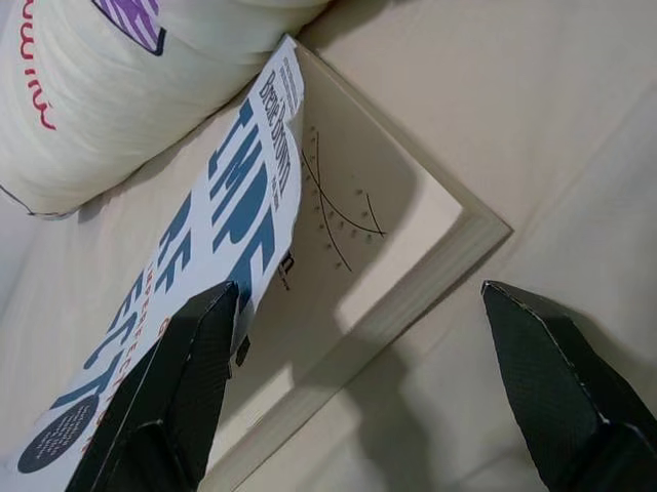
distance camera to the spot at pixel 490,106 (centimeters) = 12.4
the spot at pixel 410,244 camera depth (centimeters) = 10.8
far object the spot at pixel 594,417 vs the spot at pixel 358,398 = spot at pixel 358,398
